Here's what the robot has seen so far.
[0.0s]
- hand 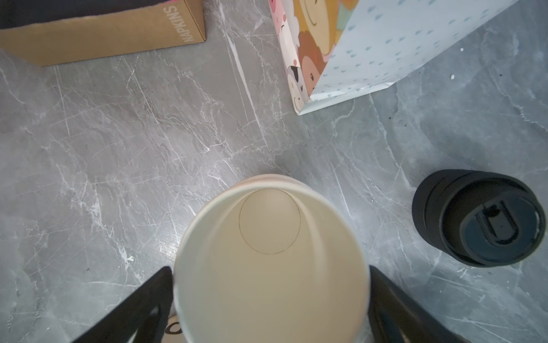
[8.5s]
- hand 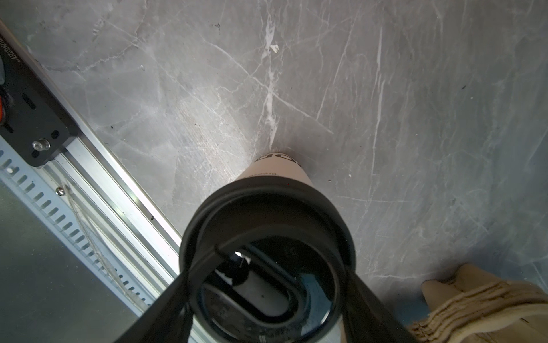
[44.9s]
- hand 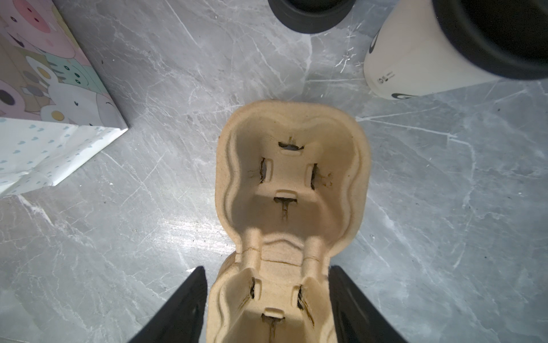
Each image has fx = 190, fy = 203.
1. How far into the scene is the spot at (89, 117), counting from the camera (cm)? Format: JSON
{"estimate_cm": 16.7}
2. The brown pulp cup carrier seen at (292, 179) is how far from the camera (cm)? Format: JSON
{"estimate_cm": 17.4}
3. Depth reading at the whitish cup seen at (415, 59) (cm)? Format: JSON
{"estimate_cm": 11.8}
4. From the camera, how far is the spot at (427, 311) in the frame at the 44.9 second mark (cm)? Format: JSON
{"estimate_cm": 20.5}
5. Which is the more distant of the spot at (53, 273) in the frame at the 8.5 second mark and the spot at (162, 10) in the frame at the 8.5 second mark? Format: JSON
{"estimate": "spot at (53, 273) in the frame at the 8.5 second mark"}
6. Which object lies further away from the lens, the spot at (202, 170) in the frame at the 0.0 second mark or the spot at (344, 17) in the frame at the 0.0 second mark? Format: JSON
{"estimate": "spot at (202, 170) in the frame at the 0.0 second mark"}
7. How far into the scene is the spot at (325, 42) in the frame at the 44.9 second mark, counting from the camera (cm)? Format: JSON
{"estimate_cm": 18.8}
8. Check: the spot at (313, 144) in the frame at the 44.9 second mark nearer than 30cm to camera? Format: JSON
{"estimate": true}
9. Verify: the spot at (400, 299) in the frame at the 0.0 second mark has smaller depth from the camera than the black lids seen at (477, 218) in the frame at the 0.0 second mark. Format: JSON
{"estimate": true}
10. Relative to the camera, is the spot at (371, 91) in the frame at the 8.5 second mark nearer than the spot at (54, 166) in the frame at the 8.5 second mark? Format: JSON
{"estimate": true}
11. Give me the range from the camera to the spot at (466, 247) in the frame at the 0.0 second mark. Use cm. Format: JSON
{"estimate_cm": 18.2}
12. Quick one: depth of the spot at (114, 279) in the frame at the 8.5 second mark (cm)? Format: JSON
{"estimate_cm": 24.1}
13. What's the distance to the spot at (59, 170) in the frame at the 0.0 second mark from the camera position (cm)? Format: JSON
{"estimate_cm": 23.1}
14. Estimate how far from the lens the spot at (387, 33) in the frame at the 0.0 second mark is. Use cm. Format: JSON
{"estimate_cm": 10.3}
